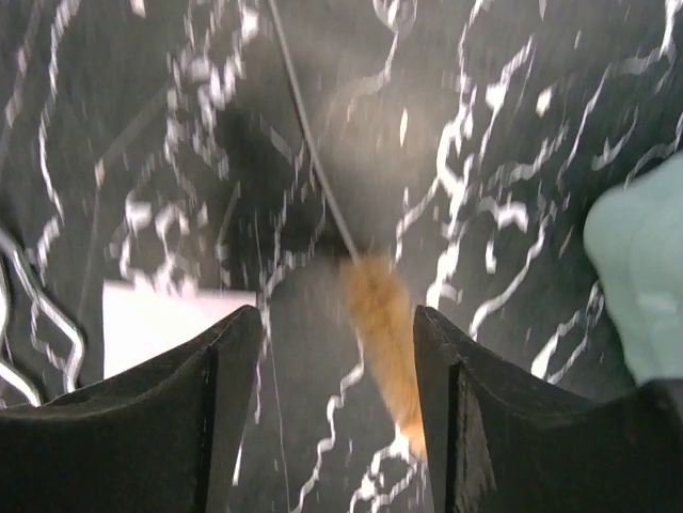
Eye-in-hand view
Input: How far away is the brown brush at (378,299) from the hand's fingertips? (in centimetres) Answer in a sentence.
Output: That's about 3.7 cm.
